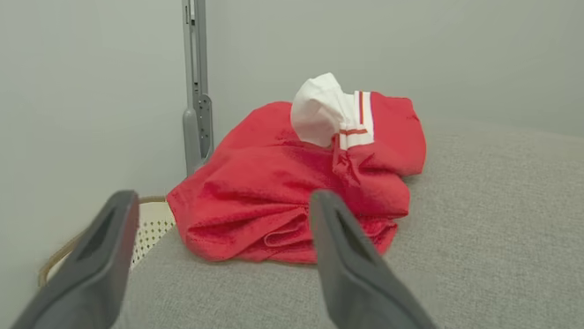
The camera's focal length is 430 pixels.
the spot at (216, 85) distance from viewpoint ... 1054 millimetres
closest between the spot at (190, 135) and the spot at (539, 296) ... the spot at (539, 296)
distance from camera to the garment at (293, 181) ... 352 millimetres
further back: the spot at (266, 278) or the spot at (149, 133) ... the spot at (149, 133)
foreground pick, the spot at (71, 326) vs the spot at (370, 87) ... the spot at (71, 326)
